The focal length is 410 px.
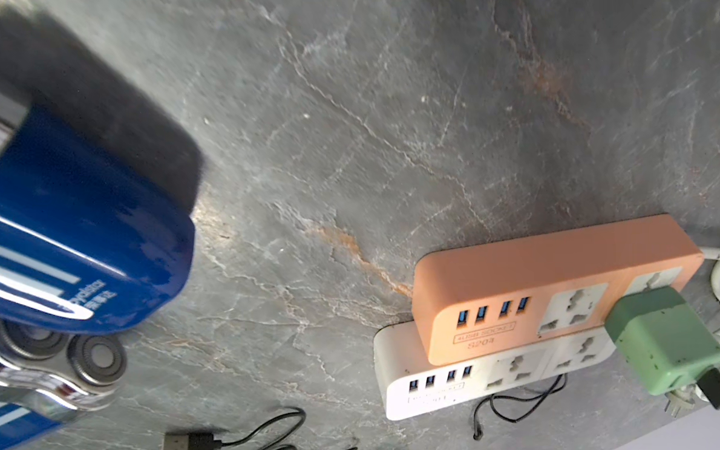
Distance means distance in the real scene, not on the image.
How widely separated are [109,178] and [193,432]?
0.595 feet

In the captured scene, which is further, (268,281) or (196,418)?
(196,418)

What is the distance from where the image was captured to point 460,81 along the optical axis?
0.469 feet

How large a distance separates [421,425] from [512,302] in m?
0.188

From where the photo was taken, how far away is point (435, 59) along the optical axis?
0.137 meters

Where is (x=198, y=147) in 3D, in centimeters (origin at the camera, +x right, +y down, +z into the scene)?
(-4.8, -2.1, 14.4)

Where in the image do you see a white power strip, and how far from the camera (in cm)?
(423, 392), 21.6 cm

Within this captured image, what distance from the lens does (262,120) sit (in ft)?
0.465

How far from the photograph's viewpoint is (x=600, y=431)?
1.572 ft

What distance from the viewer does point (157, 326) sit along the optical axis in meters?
0.192

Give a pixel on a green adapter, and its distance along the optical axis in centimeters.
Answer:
(662, 342), 17.5 centimeters

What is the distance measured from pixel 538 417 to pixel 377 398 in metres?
0.216

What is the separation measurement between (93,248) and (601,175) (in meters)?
0.194

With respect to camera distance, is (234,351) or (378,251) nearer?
(378,251)

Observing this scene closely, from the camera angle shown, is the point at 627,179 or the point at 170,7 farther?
the point at 627,179

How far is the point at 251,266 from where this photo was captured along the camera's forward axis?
0.179 meters

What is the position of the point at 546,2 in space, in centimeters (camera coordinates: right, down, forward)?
(6.1, -6.7, 13.0)

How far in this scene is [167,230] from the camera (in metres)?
0.135

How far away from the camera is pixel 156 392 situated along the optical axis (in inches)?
8.72
